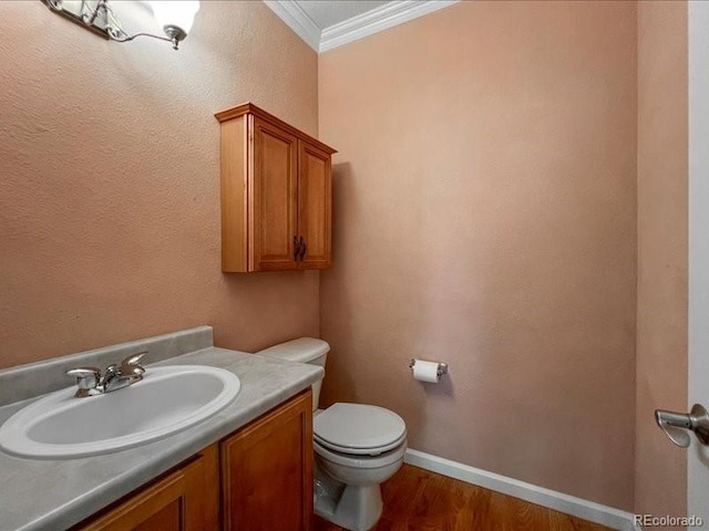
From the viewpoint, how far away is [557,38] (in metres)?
1.45

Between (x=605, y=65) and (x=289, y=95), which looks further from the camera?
(x=289, y=95)

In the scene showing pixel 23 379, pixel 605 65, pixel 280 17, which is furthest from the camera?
pixel 280 17

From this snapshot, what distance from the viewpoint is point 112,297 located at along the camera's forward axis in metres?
1.05

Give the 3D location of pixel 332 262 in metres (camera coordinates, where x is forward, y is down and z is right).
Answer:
(2.05, -0.02, -0.15)

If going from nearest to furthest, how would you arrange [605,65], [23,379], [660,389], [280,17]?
1. [23,379]
2. [660,389]
3. [605,65]
4. [280,17]

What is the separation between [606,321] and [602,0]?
1445mm

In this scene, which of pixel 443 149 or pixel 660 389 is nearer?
pixel 660 389

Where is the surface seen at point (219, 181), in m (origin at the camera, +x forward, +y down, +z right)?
(1.40, -0.39, -0.62)

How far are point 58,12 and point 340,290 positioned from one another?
166 cm

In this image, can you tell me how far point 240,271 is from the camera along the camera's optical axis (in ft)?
4.45

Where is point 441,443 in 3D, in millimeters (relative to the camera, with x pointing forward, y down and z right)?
(1743, 1021, 499)

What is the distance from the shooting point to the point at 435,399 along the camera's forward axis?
175 centimetres

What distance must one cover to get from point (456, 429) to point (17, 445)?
5.75 feet

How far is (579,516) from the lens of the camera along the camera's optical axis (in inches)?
56.6

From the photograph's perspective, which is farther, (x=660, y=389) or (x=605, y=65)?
(x=605, y=65)

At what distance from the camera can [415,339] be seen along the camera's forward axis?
1.79m

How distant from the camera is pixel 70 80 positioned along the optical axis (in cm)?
95

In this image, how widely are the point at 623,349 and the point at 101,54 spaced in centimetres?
234

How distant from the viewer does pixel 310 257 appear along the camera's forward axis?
170 centimetres

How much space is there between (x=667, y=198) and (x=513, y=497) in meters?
1.54

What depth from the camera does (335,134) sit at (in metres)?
2.03

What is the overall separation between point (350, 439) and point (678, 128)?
5.25 feet
